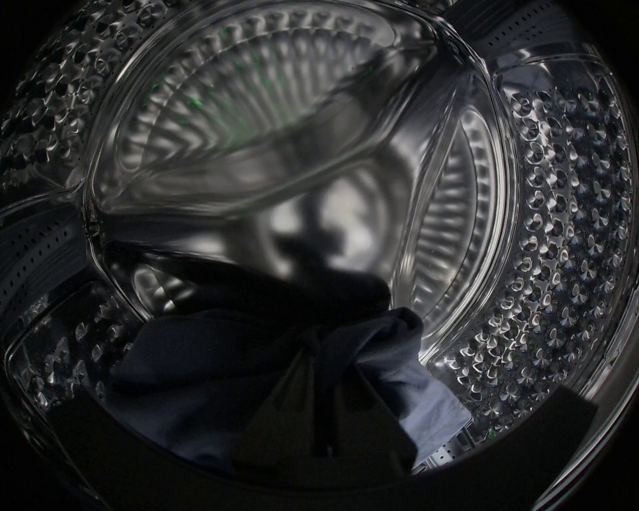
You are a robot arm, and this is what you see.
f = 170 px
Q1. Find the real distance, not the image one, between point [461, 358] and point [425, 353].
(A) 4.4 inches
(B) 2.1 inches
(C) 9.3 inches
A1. B

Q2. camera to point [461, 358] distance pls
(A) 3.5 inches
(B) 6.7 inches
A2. B

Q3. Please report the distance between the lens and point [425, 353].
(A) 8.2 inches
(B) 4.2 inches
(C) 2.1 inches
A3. A

